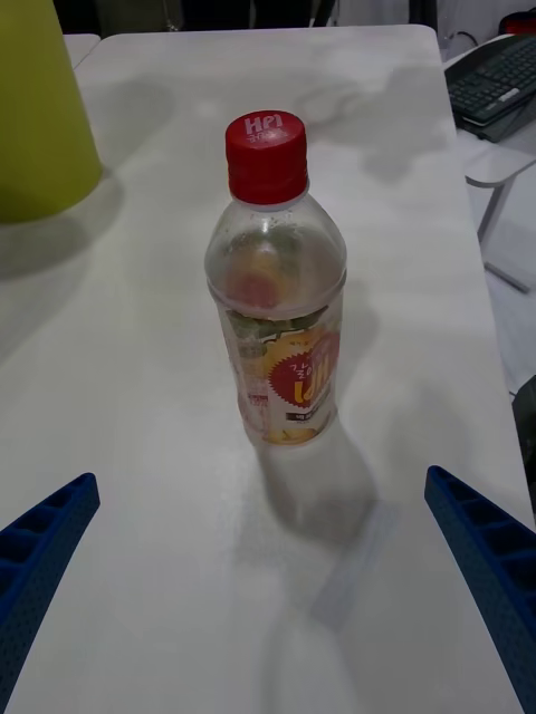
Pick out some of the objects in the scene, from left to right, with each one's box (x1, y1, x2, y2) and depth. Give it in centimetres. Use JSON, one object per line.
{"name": "yellow-green container", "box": [0, 0, 102, 222], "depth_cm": 45.4}
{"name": "plastic bottle with red cap", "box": [204, 110, 346, 444], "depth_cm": 18.4}
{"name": "black keyboard", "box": [446, 35, 536, 126], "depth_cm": 90.1}

